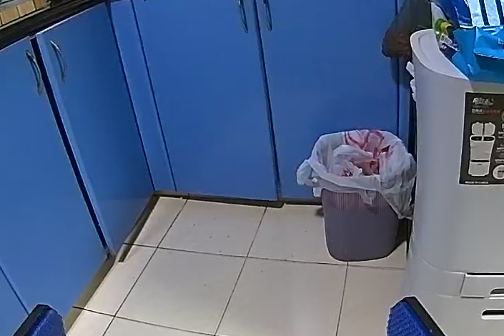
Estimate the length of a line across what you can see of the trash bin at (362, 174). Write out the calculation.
True size ≈ 36.5 cm
Opposite edges: (356, 131), (356, 260)
Size in the image = 260 − 131 = 129 px
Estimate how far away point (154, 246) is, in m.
1.409
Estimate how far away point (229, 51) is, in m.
1.217
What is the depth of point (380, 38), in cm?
107.1
